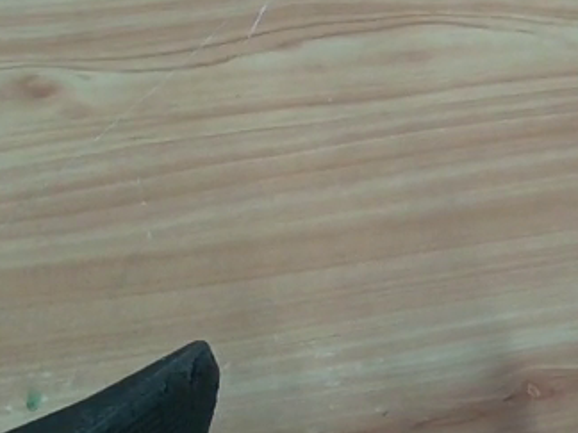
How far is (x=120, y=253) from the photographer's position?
0.691ft

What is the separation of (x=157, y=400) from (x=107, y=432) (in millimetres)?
17

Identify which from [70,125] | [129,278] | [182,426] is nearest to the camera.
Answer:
[182,426]

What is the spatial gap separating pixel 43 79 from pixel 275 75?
0.208 ft

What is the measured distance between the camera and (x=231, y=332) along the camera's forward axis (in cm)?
20.1

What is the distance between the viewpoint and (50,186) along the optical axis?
219mm

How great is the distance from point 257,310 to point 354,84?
0.078 meters

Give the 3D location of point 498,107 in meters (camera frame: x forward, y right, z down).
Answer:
(0.236, 0.066, -0.034)

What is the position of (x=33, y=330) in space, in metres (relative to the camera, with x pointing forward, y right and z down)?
(0.201, -0.060, 0.028)

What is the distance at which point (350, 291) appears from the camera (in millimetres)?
207

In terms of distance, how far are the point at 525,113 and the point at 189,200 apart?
10.5 cm

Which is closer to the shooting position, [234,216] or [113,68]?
[234,216]

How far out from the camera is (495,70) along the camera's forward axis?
0.242 meters

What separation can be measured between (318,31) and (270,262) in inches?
3.17

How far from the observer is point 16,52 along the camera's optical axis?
0.239 meters

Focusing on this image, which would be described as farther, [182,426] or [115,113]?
[115,113]

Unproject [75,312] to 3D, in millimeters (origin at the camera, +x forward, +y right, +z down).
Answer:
(203, -51, 24)

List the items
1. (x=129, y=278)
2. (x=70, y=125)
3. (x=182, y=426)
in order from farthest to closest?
(x=70, y=125), (x=129, y=278), (x=182, y=426)

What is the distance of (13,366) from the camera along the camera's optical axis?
7.75 inches

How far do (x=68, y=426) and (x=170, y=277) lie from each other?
0.336 ft

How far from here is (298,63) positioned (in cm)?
24.1

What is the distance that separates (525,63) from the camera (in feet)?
0.802
